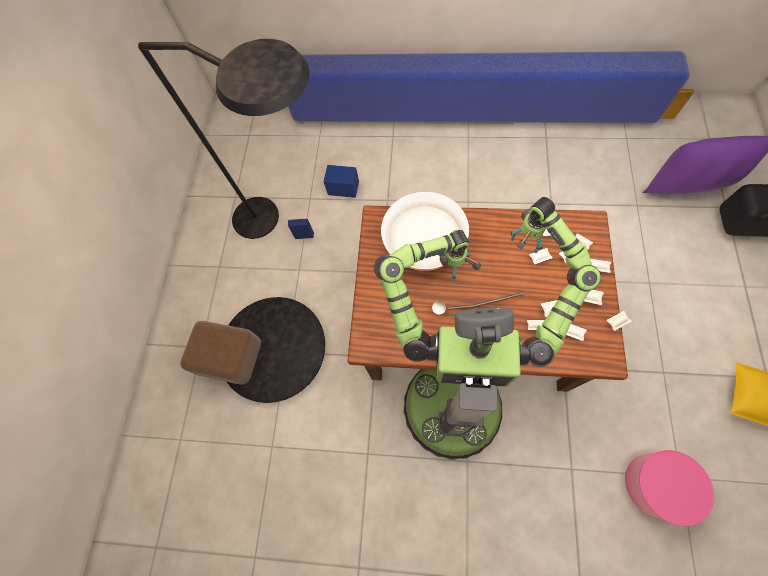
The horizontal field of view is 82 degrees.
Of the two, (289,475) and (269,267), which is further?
(269,267)

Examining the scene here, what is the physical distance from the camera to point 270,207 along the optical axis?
11.051 feet

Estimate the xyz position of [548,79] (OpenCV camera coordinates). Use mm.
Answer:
(1149, -1456, 3084)

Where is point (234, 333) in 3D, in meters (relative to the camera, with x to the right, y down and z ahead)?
(-0.935, 0.285, 2.762)

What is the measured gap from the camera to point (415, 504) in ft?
8.434

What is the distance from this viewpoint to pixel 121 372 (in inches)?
110.97

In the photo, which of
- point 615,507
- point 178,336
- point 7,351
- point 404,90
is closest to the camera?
point 7,351

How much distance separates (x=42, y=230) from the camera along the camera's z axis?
7.214ft

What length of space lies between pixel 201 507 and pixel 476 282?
2101 mm

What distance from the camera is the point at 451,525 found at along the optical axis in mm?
2518

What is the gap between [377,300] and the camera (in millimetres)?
2262

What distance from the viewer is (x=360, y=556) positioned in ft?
8.182

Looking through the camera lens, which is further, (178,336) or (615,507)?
(178,336)

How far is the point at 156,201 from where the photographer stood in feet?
10.205

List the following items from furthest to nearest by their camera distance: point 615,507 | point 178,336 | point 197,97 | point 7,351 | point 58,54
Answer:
point 197,97, point 178,336, point 615,507, point 58,54, point 7,351

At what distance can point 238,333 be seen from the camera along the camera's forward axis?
2.761m

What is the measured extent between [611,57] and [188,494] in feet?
13.126

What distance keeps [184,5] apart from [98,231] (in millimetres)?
1765

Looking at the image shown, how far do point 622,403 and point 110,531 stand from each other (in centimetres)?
317.6

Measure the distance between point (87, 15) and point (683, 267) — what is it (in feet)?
12.913

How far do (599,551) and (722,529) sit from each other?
26.87 inches

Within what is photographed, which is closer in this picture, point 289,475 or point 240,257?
point 289,475

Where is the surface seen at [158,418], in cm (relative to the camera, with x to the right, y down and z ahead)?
(-146.2, 84.6, 286.2)
